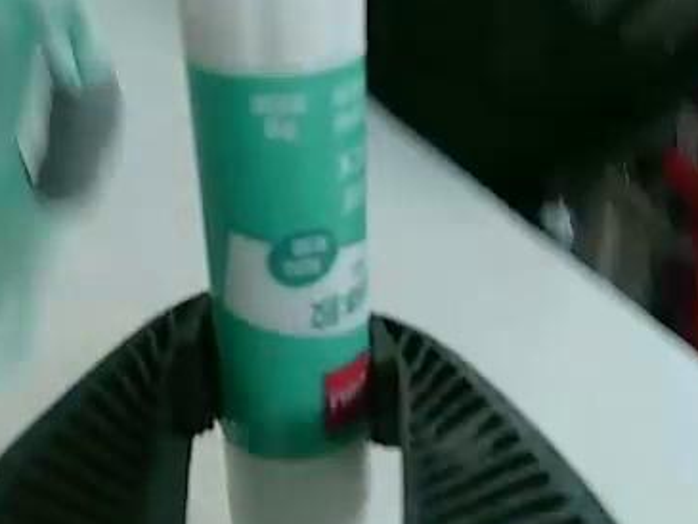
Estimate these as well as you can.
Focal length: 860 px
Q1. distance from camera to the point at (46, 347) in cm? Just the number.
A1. 36

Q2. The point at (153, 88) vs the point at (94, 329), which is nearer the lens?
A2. point at (94, 329)

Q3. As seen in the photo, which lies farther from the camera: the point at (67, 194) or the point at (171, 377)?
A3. point at (67, 194)

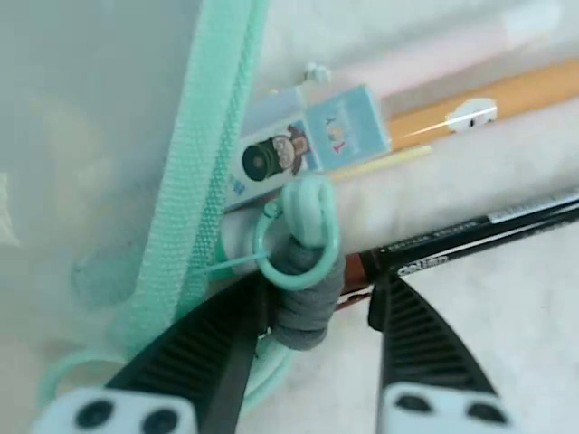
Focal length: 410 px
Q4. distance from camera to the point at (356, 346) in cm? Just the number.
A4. 13

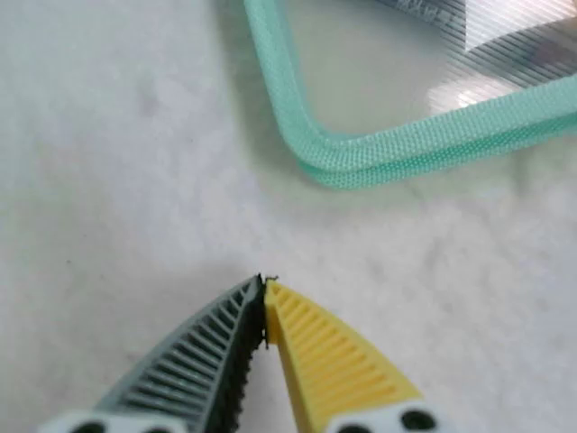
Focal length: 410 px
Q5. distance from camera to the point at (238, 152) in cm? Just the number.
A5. 15

